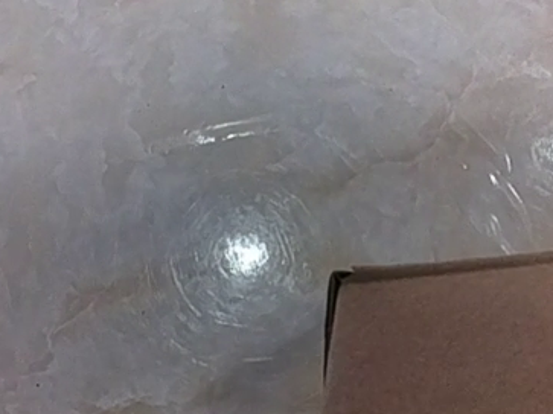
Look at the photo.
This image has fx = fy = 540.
(1) What depth would a depth sensor at the camera report for point (215,407)?
A) 98mm
B) 197mm
Solution: B)
(2) For this image, is the camera closer to point (47,149) or not, when compared with point (540,250)?
A) Yes
B) No
Solution: B)
(3) How far from the camera would you say point (115,413) is?
A) 201mm
B) 115mm
Solution: A)
(4) At what distance from the camera does point (523,151) appear?
A) 207mm
B) 35mm
C) 115mm
D) 64mm
Solution: A)
(5) Roughly how far is point (215,407) from point (523,151) in the actual scene?
A) 114mm
B) 162mm
Solution: B)
(6) Camera-to-point (83,367) range?
A) 466mm
B) 206mm
C) 310mm
D) 137mm
Solution: B)
(7) From the camera, how far is point (488,197)?
A) 29mm
B) 107mm
C) 204mm
D) 56mm
Solution: C)
